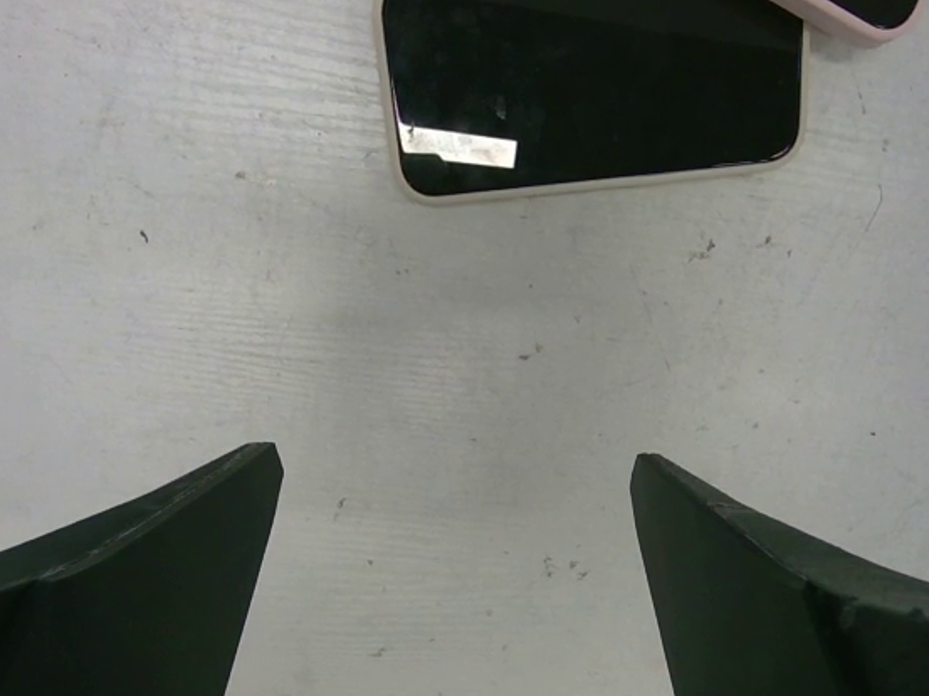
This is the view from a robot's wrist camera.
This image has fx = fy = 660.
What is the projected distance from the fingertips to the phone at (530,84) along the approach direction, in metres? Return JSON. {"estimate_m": 0.14}
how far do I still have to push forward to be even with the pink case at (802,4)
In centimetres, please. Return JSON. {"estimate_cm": 15}
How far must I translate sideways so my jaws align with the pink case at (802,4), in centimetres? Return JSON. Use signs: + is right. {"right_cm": 11}
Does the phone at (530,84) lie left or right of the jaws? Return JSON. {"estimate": "right"}
